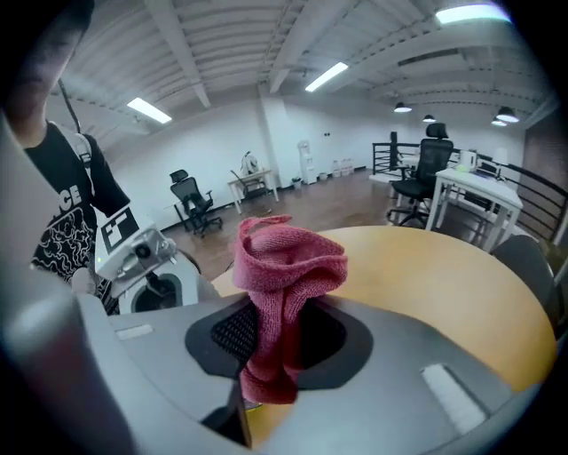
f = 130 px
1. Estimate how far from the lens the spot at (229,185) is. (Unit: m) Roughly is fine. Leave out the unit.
2.7
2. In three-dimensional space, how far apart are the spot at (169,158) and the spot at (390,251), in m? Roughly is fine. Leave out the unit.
4.5
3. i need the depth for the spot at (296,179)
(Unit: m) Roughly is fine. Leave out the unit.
3.7
